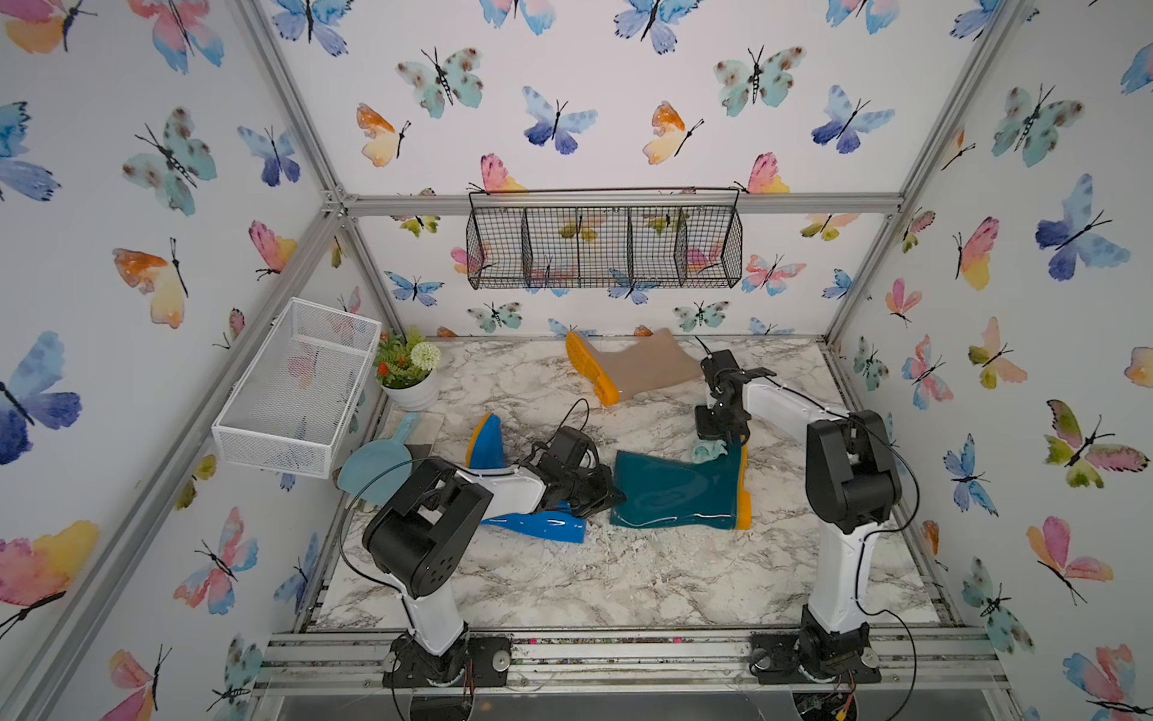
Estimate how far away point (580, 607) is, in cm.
81.2
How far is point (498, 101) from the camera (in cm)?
82.7
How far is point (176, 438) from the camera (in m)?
0.571
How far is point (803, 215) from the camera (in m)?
1.001
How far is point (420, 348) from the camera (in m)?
0.980
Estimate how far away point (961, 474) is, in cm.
83.0
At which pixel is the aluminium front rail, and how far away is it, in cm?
(308, 663), 76.3 cm
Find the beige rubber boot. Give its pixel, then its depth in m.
(615, 378), 1.071 m
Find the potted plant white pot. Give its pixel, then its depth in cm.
(420, 394), 102.0 cm
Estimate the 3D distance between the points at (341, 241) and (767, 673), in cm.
117.4
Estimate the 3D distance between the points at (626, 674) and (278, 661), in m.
0.585
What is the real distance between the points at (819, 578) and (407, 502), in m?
0.561
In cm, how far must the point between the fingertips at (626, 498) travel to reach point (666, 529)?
9.8
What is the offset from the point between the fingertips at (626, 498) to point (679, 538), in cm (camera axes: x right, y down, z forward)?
10.4, 7.3, -1.8
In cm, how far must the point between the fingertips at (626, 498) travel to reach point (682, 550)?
14.5
